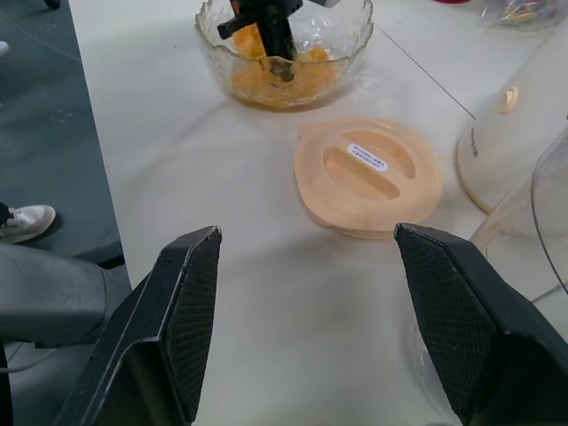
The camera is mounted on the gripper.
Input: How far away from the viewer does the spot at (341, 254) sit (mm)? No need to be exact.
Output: Close to 276 millimetres.
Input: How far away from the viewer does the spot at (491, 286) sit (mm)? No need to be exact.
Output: Close to 65 millimetres.
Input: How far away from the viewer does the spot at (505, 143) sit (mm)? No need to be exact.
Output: Close to 270 millimetres.
